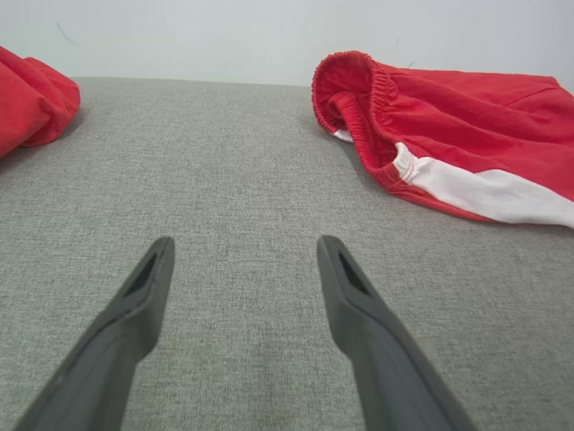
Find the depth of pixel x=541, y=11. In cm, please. It's about 60.7 cm away.
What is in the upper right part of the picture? It is a piece of red fabric with a white stripe and a gathered edge, probably a garment.
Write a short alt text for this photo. Two dark gripper fingers reach over a grey woven surface with red cloth lying near the far edge.
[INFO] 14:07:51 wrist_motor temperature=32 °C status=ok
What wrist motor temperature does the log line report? The log line reports a wrist motor temperature of 32 °C.
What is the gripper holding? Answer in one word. Nothing
